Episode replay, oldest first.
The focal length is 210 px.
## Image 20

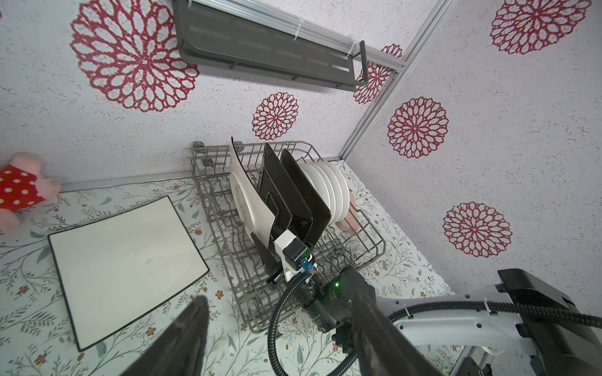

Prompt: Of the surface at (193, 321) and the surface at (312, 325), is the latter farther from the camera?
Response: Yes

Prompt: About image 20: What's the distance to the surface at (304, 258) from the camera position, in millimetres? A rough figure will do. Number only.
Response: 329

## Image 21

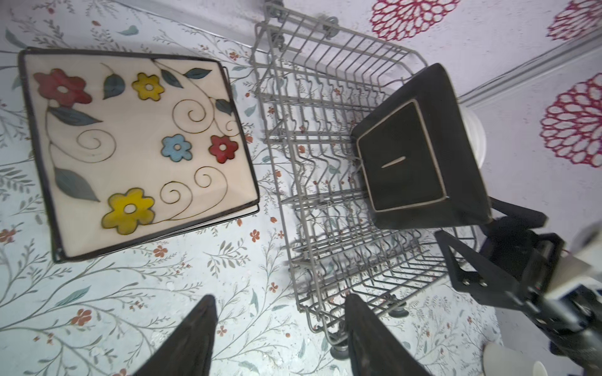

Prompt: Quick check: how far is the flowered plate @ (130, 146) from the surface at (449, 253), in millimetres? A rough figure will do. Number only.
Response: 405

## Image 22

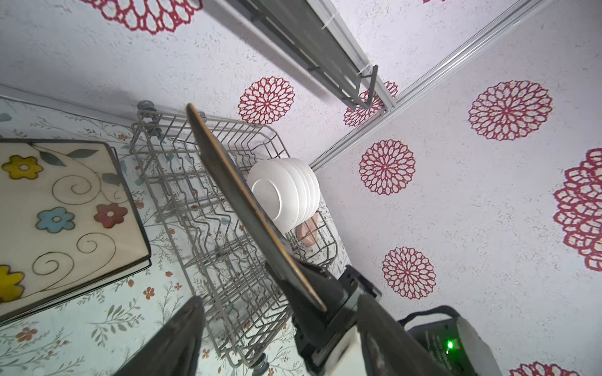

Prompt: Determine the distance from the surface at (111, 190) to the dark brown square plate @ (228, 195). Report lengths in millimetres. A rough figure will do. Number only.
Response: 288

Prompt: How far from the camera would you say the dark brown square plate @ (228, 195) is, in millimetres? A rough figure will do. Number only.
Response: 174

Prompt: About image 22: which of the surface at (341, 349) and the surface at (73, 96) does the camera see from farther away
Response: surface at (73, 96)

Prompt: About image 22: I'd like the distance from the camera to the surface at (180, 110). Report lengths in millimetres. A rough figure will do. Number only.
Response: 527

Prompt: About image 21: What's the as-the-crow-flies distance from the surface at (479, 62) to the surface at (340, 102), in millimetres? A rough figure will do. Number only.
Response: 436

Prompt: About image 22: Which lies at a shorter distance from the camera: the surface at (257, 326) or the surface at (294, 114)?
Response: surface at (257, 326)

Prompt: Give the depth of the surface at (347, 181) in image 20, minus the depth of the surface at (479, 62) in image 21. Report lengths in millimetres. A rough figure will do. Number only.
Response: 335

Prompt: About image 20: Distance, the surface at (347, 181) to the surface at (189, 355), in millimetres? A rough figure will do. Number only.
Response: 882

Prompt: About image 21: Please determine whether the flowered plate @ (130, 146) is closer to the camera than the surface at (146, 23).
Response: Yes

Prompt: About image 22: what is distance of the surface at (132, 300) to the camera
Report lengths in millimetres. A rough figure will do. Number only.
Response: 326

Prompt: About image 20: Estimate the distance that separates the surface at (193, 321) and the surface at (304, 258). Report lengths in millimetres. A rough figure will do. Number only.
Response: 263

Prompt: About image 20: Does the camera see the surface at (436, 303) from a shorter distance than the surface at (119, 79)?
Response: Yes

